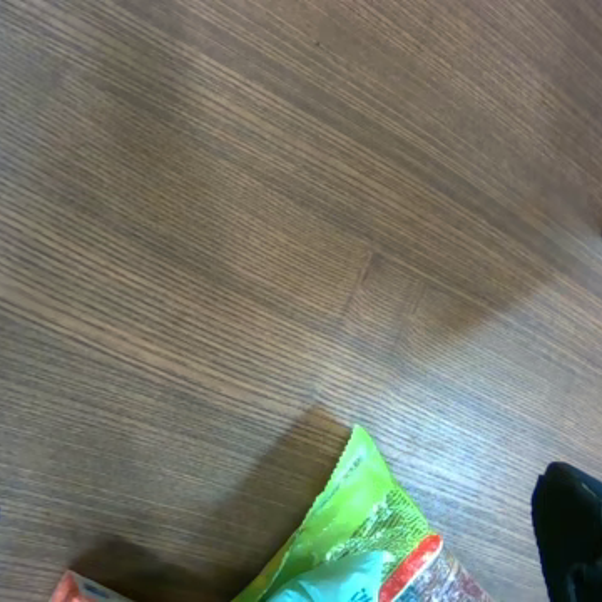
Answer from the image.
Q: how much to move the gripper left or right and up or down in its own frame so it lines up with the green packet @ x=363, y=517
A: right 4.8 cm, down 13.7 cm
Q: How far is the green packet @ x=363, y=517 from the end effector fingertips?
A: 18.8 cm
